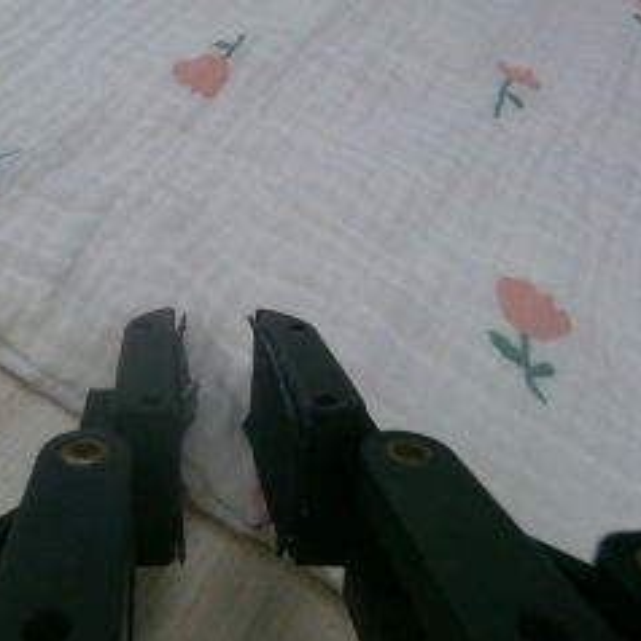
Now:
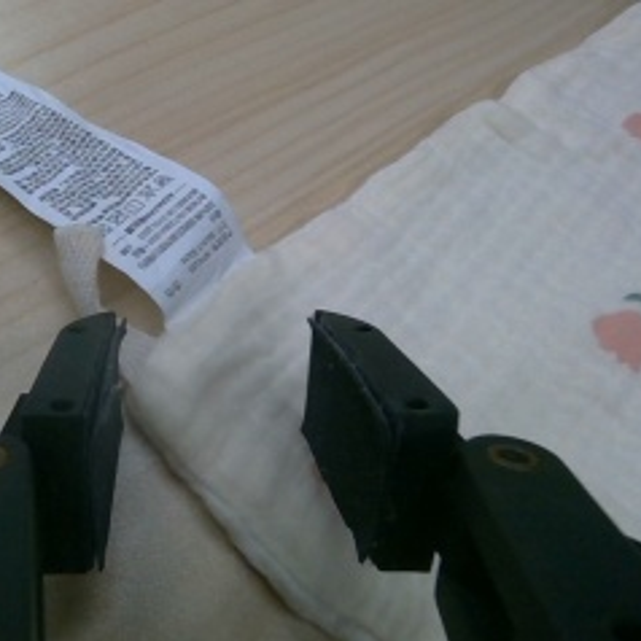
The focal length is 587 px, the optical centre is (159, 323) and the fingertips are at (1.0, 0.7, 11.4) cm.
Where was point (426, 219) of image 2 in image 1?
[38, 12]
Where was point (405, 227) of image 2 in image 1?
[16, 20]
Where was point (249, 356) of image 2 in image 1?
out of view
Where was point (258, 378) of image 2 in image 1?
out of view
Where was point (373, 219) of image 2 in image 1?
out of view
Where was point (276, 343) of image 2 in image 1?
out of view
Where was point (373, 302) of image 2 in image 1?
out of view
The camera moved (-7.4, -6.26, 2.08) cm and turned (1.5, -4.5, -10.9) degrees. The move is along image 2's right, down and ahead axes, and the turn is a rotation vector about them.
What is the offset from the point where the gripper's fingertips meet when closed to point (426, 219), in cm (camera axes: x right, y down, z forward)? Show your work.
In image 1: (38, 12)
Lens distortion: small
Corrected for the turn = (38, 12) rotated by (-1.5, 4.5, 10.9) degrees = (144, 22)
Parallax in x = 144 - 426 = -282 px
Pixels from centre = 144 - 159 = -15 px
Depth = (focal length * move right - pixels from centre * move ahead) / parallax = (587 * (-7.4) - (-15) * 2.08) / (-282) = (-4343.8 - (-31.2)) / (-282) = -4312.6 / (-282) = 15.3 cm
Right of the camera = (x - centre x) * depth / focal length = (426 - 159) * 15.3 / 587 = 7.0 cm
Down from the camera = (y - centre y) * depth / focal length = (219 - 323) * 15.3 / 587 = -2.7 cm
Offset = (right, down, depth) - fingertips = (7.0, -2.7, 15.3) - (1.0, 0.7, 11.4) = (6.0, -3.4, 3.9) cm
Between the fingers? no
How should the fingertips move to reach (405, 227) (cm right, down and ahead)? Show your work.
In image 1: (16, 20)
Lens distortion: small
Corrected for the turn = (16, 20) rotated by (-1.5, 4.5, 10.9) degrees = (122, 26)
Parallax in x = 122 - 405 = -283 px
Pixels from centre = 122 - 159 = -37 px
Depth = (focal length * move right - pixels from centre * move ahead) / parallax = (587 * (-7.4) - (-37) * 2.08) / (-283) = (-4343.8 - (-76.96)) / (-283) = -4266.84 / (-283) = 15.1 cm
Right of the camera = (x - centre x) * depth / focal length = (405 - 159) * 15.1 / 587 = 6.3 cm
Down from the camera = (y - centre y) * depth / focal length = (227 - 323) * 15.1 / 587 = -2.5 cm
Offset = (right, down, depth) - fingertips = (6.3, -2.5, 15.1) - (1.0, 0.7, 11.4) = (5.3, -3.2, 3.7) cm
Between the fingers? no
